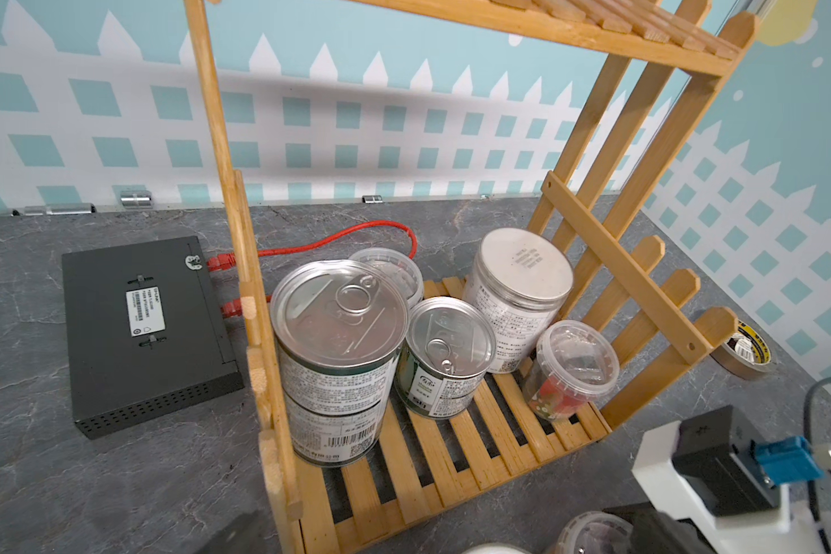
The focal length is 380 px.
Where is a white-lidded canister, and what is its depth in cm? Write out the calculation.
Pixel: (522, 269)
Opposite edges: (468, 275), (548, 324)
Size in pixels = sqrt((548 - 468)**2 + (324 - 275)**2) = 94 px
True size ~ 7.6 cm
Distance from the camera = focal length * true size / size in pixels = 380 * 7.6 / 94 = 30.7 cm
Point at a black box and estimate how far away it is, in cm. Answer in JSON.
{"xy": [143, 329], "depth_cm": 29.4}
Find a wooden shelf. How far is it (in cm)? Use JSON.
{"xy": [445, 474], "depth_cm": 29.4}
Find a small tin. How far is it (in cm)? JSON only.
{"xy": [449, 340], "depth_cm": 29.6}
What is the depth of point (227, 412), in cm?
29.6
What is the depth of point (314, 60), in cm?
40.9
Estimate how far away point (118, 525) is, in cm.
23.8
